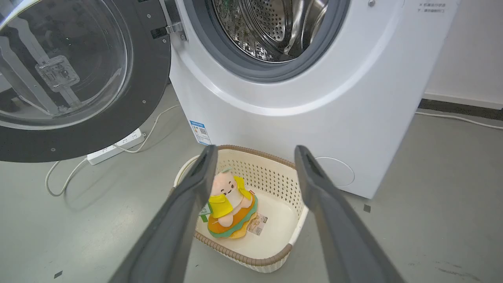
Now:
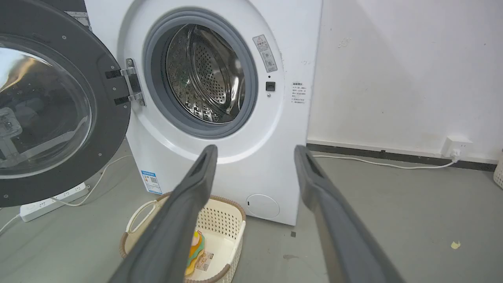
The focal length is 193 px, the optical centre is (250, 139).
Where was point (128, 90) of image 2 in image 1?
[165, 19]
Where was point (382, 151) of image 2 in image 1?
[502, 109]
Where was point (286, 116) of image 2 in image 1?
[399, 39]
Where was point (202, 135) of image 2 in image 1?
[256, 78]
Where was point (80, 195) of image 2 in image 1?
[137, 142]
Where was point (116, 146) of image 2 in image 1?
[160, 91]
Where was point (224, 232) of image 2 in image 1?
[279, 195]
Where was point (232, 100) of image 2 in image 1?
[293, 36]
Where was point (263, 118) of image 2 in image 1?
[353, 47]
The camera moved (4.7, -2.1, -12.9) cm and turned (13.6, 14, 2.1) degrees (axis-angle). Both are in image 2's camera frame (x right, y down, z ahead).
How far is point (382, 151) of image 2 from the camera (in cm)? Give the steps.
Same point in image 1: (502, 109)
Lens distortion: too large to triangulate
Depth by eye ≈ 96.3 cm
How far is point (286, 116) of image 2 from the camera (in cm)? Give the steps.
Same point in image 1: (399, 39)
Lens distortion: too large to triangulate
Depth by eye ≈ 46.2 cm
